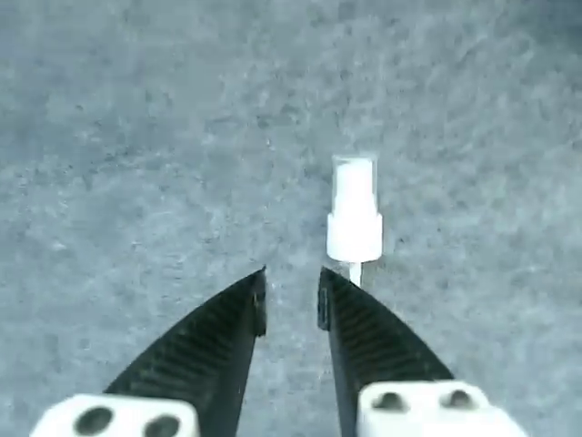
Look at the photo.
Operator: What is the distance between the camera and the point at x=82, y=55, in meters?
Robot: 0.174 m.
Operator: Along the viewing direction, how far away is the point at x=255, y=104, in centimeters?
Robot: 17.2 cm.
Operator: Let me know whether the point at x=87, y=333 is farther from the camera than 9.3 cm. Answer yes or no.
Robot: Yes.
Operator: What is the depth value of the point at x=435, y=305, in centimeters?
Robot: 19.2 cm.
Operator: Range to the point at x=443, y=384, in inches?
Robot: 3.1 in.
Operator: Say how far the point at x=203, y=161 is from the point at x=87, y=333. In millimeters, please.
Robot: 112 mm.
